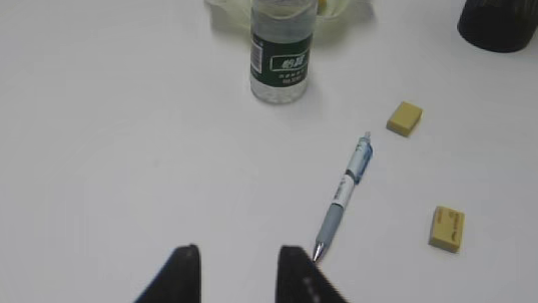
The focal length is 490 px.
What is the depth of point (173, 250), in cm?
39.5
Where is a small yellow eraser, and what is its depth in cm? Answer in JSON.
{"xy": [448, 223], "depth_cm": 39.2}
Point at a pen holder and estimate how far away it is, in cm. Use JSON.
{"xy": [503, 11], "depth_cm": 52.0}
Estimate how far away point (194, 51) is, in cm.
56.5
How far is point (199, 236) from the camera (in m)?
0.403
